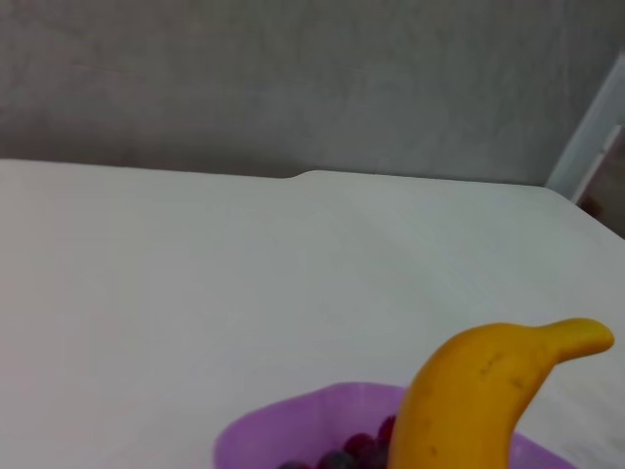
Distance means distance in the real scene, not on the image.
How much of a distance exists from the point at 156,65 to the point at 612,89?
51.7 cm

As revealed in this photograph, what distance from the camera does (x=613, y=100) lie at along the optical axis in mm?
688

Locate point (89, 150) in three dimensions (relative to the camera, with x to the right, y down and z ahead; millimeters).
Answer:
(-174, -69, 481)

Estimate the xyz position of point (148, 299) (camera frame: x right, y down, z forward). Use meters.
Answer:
(-0.092, 0.037, 0.350)

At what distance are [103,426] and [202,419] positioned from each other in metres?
0.05

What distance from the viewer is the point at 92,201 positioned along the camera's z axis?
416mm

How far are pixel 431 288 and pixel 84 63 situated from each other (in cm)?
30.4

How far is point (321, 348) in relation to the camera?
1.184 ft

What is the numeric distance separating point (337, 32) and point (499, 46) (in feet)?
0.60

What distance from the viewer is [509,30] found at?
1.865ft

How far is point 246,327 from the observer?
356 millimetres

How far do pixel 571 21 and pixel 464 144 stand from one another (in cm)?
15.4

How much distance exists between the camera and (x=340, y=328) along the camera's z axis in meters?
0.38

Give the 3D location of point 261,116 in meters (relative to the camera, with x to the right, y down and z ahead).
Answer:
(-0.039, -0.105, 0.518)

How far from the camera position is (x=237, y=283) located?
0.39m

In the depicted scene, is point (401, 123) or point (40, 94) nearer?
point (40, 94)

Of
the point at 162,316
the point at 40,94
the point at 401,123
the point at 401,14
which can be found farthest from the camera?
the point at 401,123

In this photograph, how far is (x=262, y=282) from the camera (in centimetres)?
39.8

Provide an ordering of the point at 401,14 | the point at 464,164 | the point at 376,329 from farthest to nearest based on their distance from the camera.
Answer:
the point at 464,164 > the point at 401,14 > the point at 376,329

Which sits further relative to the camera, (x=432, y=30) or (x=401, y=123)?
(x=401, y=123)

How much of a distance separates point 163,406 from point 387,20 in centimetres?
36.2

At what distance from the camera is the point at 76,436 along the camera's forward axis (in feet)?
0.86

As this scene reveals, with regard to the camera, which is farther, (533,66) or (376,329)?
(533,66)
